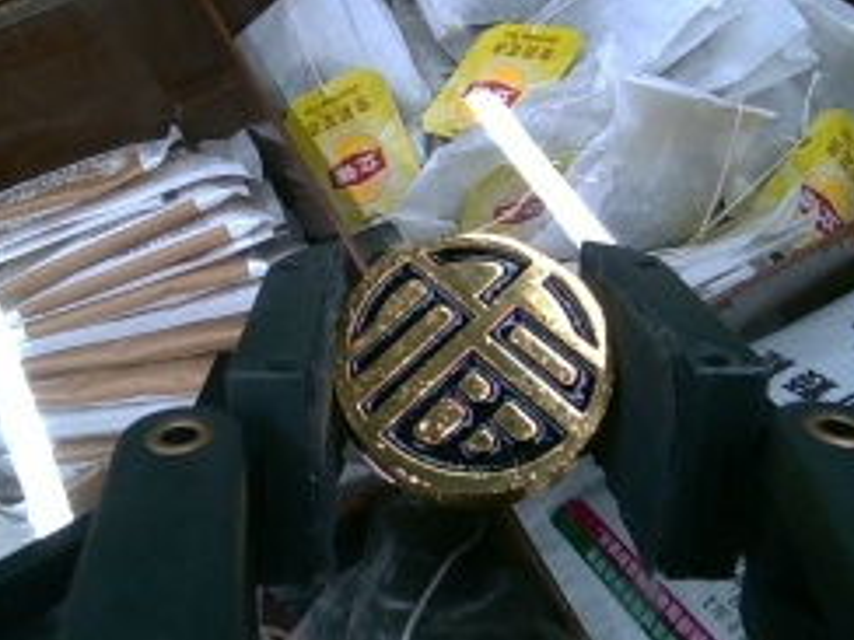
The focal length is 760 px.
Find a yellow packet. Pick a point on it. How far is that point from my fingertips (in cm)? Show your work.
Where the fingertips would meet: at (454, 292), depth ≈ 11.2 cm
Yellow packet: at (523, 54), depth ≈ 15.9 cm
Forward = object depth − fingertip depth = 15.9 − 11.2 = 4.7 cm
Right of the fingertips ≈ 1.8 cm
Down from the fingertips ≈ -4.7 cm
Distance = √(forward² + right² + down²) = √(4.7² + 1.8² + (-4.7)²) = 6.9 cm
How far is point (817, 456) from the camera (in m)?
0.064
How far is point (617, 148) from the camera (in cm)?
14.2
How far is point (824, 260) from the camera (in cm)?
14.0
